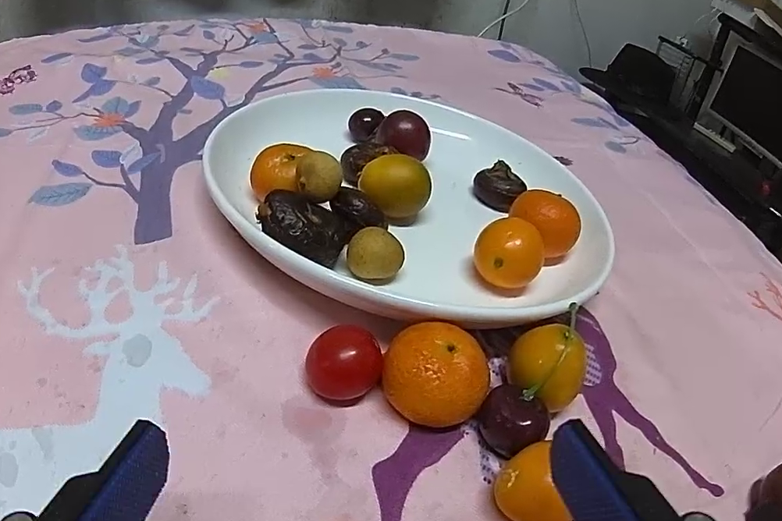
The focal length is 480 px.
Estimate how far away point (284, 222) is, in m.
0.21
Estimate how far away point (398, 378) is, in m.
0.18
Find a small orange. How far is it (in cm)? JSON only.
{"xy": [529, 485], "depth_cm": 14.8}
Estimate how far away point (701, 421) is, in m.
0.21
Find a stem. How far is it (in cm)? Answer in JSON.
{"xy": [563, 349], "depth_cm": 18.3}
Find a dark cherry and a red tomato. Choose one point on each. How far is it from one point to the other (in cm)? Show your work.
Dark cherry: pixel (512, 419), depth ≈ 17.4 cm
Red tomato: pixel (343, 363), depth ≈ 18.2 cm
Gap in the image plane ≈ 6.9 cm
Depth gap = 18.2 - 17.4 = 0.8 cm
Distance = sqrt(gap in the image plane^2 + depth gap^2) = sqrt(6.9^2 + 0.8^2) = 6.9 cm
